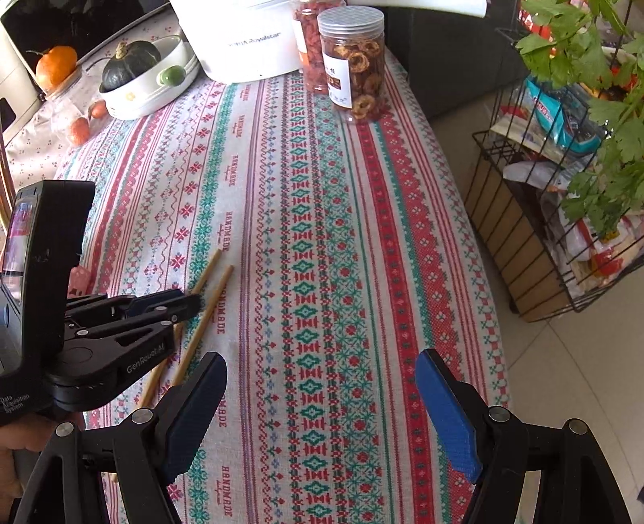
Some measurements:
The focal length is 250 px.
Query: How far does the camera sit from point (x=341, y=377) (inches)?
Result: 7.7
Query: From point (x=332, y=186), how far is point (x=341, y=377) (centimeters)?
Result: 16.4
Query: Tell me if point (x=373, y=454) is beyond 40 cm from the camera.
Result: nope
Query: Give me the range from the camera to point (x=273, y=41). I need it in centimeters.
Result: 27.7
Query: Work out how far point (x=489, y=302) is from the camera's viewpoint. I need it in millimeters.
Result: 204
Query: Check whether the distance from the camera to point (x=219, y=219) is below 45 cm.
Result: yep
